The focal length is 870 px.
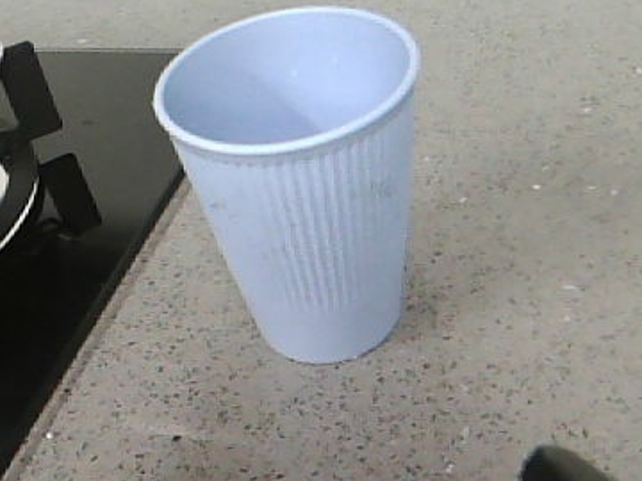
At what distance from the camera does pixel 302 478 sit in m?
0.284

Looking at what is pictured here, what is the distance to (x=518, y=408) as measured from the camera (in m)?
0.295

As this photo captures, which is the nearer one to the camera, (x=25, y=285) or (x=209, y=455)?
(x=209, y=455)

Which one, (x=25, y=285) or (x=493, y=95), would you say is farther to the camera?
(x=493, y=95)

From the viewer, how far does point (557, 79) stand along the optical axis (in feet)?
1.448

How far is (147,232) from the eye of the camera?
1.287ft

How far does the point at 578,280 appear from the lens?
0.337 metres

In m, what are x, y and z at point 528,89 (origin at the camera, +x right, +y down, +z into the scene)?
(0.101, -0.073, 0.439)

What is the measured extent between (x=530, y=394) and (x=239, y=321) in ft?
0.374

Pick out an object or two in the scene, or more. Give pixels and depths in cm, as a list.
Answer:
- light blue ribbed cup (302,209): 25.8 cm

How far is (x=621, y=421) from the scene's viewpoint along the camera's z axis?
28.6cm

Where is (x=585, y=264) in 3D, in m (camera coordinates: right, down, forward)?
(0.101, 0.009, 0.343)

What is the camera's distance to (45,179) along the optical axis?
0.424m

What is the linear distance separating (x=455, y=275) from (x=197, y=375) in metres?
0.108

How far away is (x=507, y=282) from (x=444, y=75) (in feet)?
0.511

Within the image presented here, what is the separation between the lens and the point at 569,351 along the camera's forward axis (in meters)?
0.311

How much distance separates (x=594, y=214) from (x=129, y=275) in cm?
19.5

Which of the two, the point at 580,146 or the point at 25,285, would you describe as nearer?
the point at 25,285
